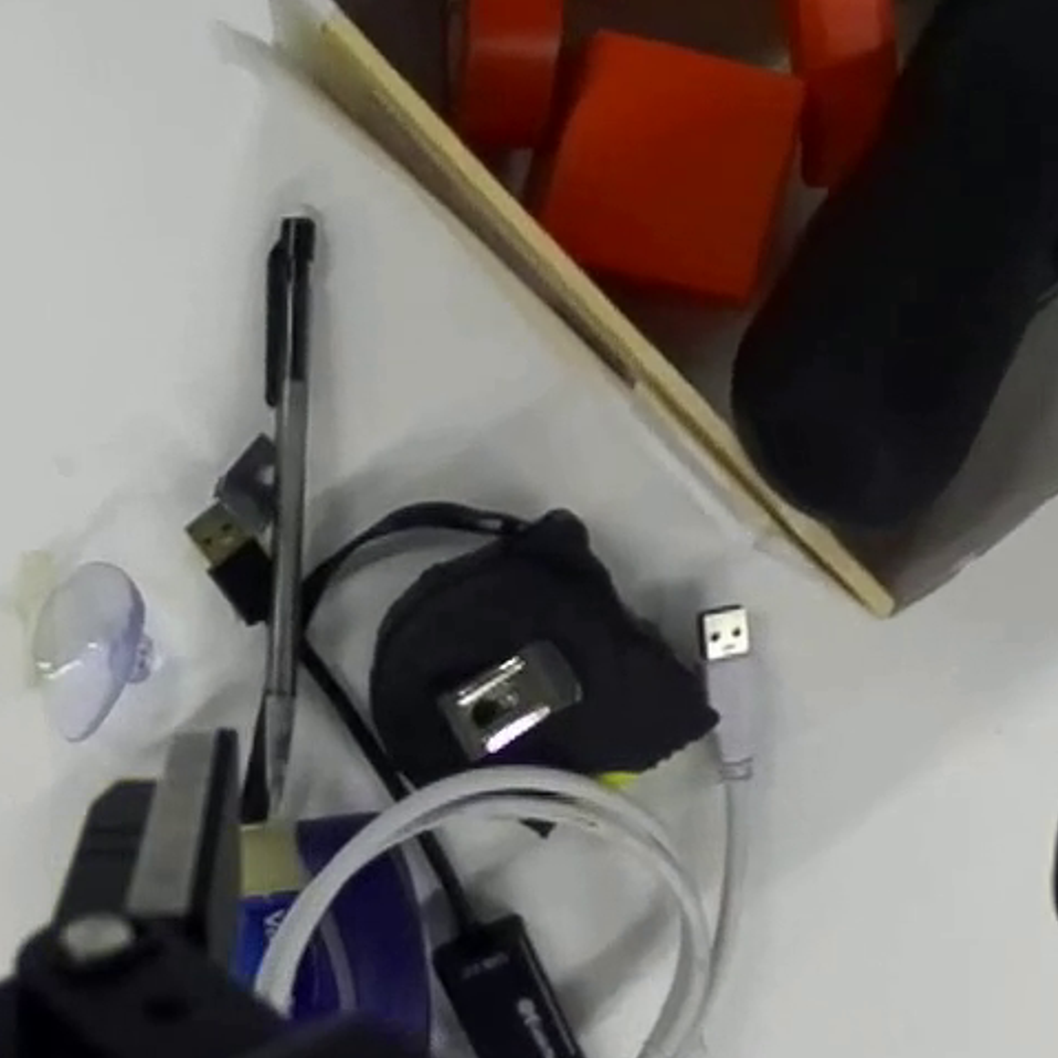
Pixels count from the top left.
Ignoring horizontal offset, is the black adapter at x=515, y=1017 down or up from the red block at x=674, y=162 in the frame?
Down.
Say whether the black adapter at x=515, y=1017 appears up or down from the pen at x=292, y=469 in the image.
Down.
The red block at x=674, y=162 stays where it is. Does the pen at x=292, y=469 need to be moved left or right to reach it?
Right.
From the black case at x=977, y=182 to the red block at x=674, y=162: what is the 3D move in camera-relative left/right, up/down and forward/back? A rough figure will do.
6 cm left, 1 cm up, 2 cm forward.
